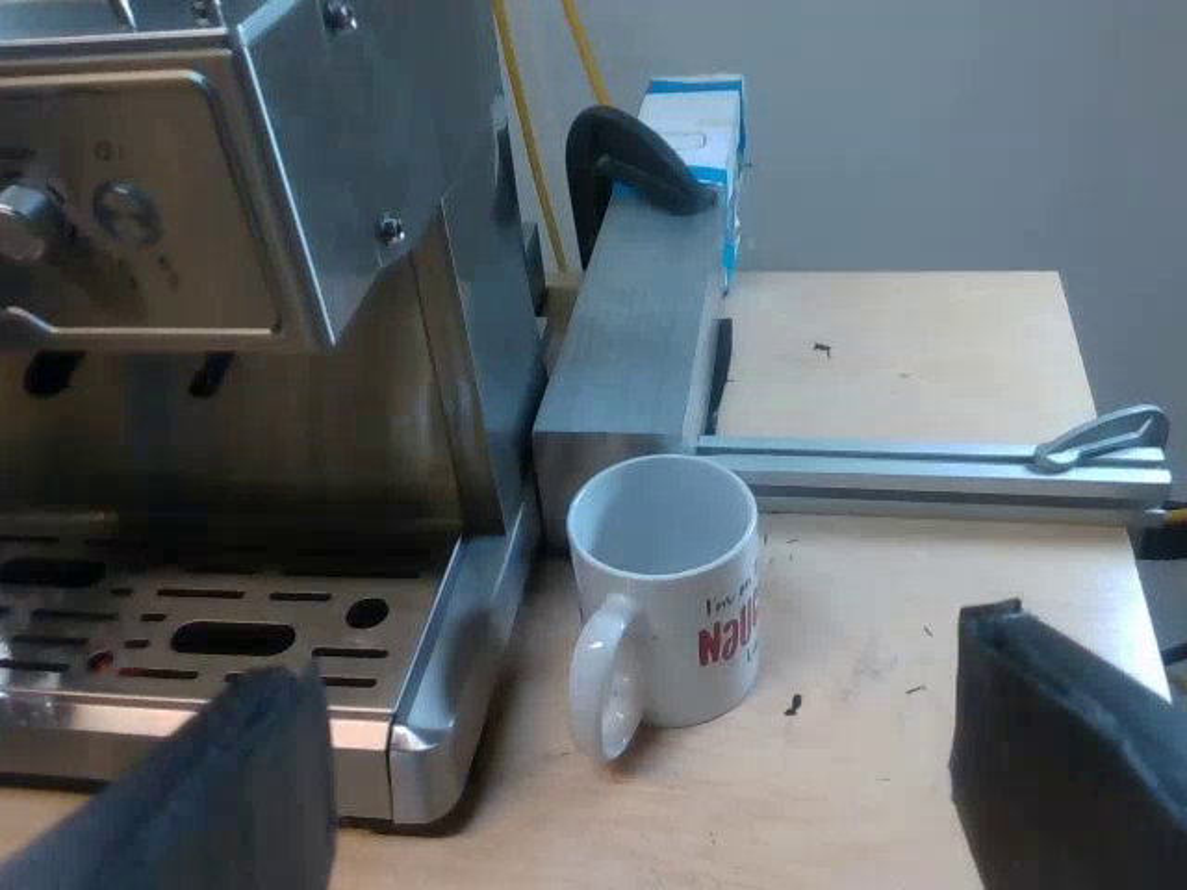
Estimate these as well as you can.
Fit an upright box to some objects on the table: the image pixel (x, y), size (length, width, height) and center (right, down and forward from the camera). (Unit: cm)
1. white mug: [664, 547], [11.9, 7.8, 9.1], [3.3, 7.8, 49.0] cm

